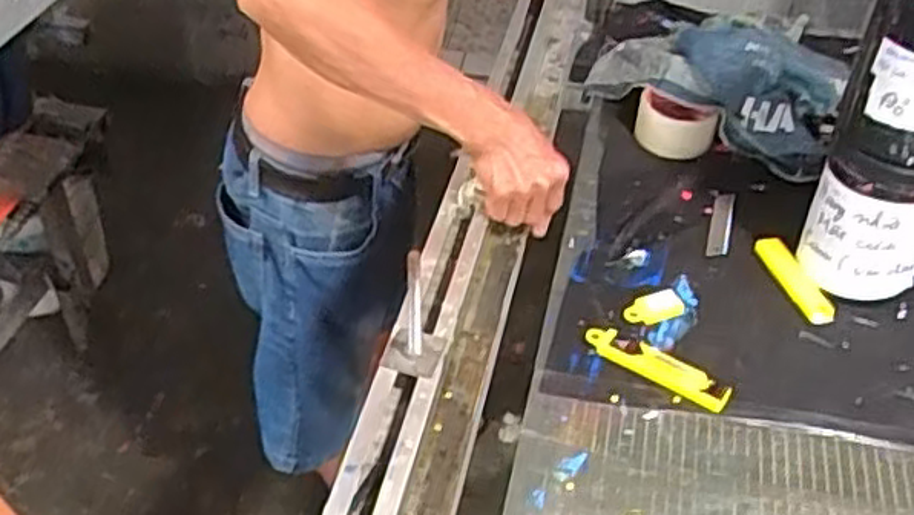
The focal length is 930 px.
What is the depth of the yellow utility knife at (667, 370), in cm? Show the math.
Edge pixels: (585, 330), (728, 402)
True size parallel to the image plane ≈ 13.4 cm
Size in the image = √((728 - 585)² + (402 - 330)²) = 160 px
Depth = focal length · true size / size in the image = 930 · 13.4 / 160 = 77.9 cm
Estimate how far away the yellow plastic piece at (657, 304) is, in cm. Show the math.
Edge pixels: (623, 317), (682, 299)
True size parallel to the image plane ≈ 5.5 cm
Size in the image = √((682 - 623)² + (317 - 299)²) = 62 px
Depth = focal length · true size / size in the image = 930 · 5.5 / 62 = 82.5 cm
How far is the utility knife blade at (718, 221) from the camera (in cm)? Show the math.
Edge pixels: (725, 193), (716, 257)
True size parallel to the image plane ≈ 6.4 cm
Size in the image = √((725 - 716)² + (257 - 193)²) = 65 px
Depth = focal length · true size / size in the image = 930 · 6.4 / 65 = 91.6 cm
